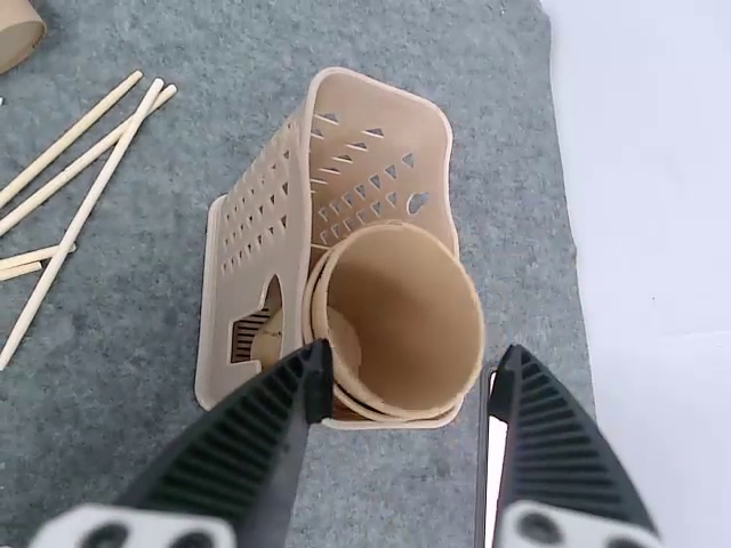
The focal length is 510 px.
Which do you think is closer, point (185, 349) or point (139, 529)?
point (139, 529)

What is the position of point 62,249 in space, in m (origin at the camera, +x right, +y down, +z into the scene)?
(-0.173, -0.014, 0.286)

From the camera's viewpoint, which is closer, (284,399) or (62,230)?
(284,399)

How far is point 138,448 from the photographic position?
0.946 feet

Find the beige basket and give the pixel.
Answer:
[268, 218]

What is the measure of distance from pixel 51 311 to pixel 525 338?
1.183 ft

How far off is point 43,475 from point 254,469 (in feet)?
0.779

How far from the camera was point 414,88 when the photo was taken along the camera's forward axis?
0.459 m

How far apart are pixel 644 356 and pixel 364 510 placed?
0.966ft

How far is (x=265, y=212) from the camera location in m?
0.244

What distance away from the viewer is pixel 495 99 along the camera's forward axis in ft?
1.674

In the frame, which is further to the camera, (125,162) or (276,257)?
(125,162)

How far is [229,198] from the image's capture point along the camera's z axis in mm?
312

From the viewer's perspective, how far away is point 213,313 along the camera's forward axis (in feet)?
1.028

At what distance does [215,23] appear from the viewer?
37.4cm

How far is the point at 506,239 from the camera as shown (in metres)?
0.476

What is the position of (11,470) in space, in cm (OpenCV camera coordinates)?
(-18.3, 9.9, 25.8)
